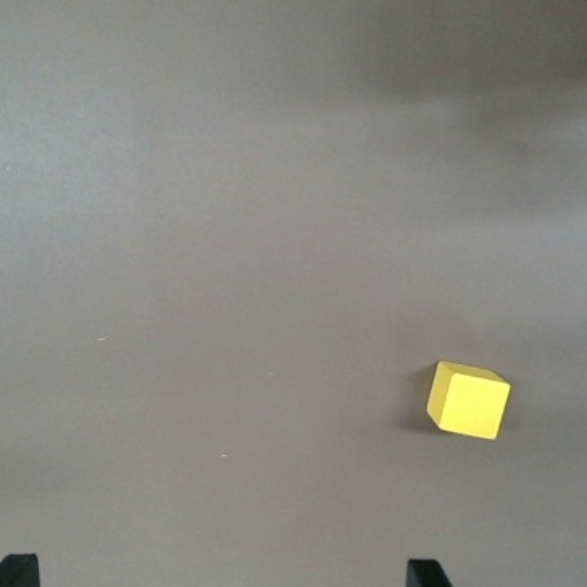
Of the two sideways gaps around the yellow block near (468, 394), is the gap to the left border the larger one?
Yes.
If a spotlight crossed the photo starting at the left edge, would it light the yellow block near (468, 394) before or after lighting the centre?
After.
